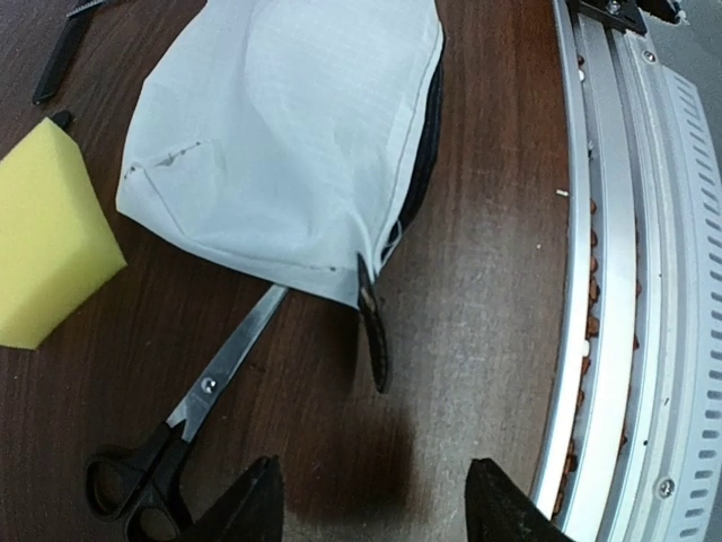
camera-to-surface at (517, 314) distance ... 0.15 metres.
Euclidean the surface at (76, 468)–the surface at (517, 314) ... 0.21 metres.
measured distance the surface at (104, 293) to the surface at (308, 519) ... 0.13 metres.
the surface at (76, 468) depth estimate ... 0.12 metres.
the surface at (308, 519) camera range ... 0.13 metres.
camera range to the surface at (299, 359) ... 0.14 metres.
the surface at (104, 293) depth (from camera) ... 0.14 metres.
